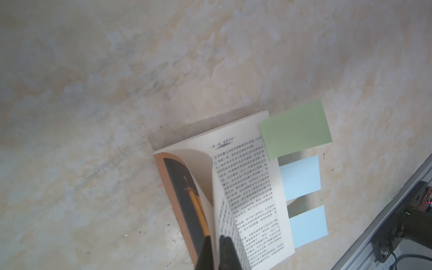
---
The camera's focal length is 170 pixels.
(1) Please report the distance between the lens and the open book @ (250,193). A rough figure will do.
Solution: about 23 centimetres
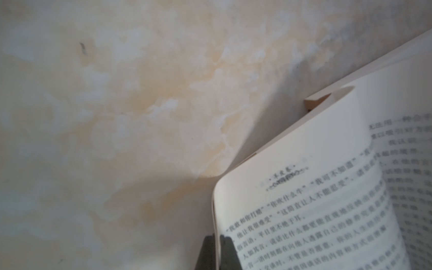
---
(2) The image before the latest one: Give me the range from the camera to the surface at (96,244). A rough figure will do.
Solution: about 17 centimetres
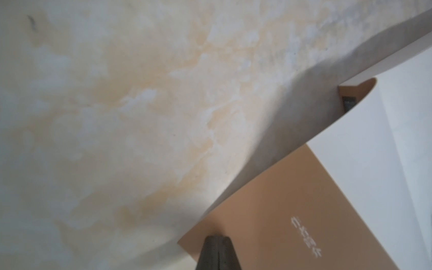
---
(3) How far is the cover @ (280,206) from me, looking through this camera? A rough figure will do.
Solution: about 8 centimetres
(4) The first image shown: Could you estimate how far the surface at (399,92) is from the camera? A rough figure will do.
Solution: about 35 centimetres
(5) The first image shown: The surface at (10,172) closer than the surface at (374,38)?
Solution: yes
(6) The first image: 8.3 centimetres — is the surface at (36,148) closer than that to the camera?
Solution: no
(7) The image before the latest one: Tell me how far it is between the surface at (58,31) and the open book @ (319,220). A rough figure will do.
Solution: about 15 centimetres
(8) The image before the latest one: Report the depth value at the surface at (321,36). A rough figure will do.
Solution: about 10 centimetres
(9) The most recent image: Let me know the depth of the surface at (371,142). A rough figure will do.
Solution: about 9 centimetres
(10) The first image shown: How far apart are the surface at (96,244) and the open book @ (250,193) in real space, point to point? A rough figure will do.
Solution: about 18 centimetres
